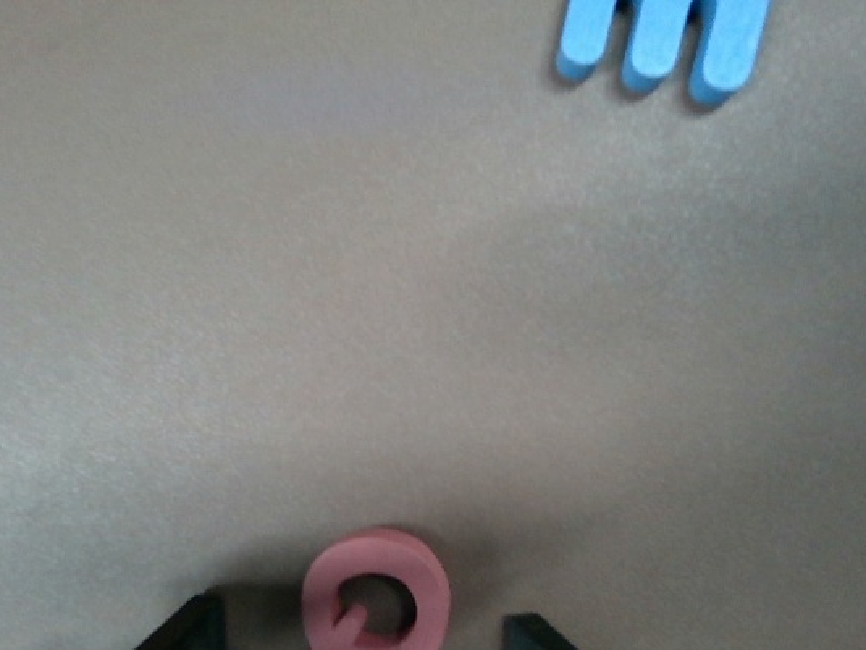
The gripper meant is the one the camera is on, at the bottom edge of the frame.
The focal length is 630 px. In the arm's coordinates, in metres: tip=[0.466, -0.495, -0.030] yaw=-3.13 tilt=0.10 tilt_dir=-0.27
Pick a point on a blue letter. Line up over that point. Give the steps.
Blue letter: at (663, 42)
Going straight down, the gripper lands at: (371, 631)
Gap right in the picture ≈ 0.065 m
Gap up in the picture ≈ 0.130 m
Picture right, in the arm's axes = (cos(yaw), sin(yaw)) = (cos(-3.13), sin(-3.13)) = (-1.000, -0.012)
Picture up, in the arm's axes = (-sin(yaw), cos(yaw)) = (0.012, -1.000)
Move = gap right × picture right + gap up × picture up = 0.065 × (-1.000, -0.012) + 0.130 × (0.012, -1.000) = (-0.063, -0.131) m
New position = tip + move = (0.466, -0.495) + (-0.063, -0.131) = (0.403, -0.626) m
Distance to move = √((-0.063)² + (-0.131)²) = 0.145 m
Lined up to begin with (within 0.02 m)? 0.145 ≥ 0.02, so no
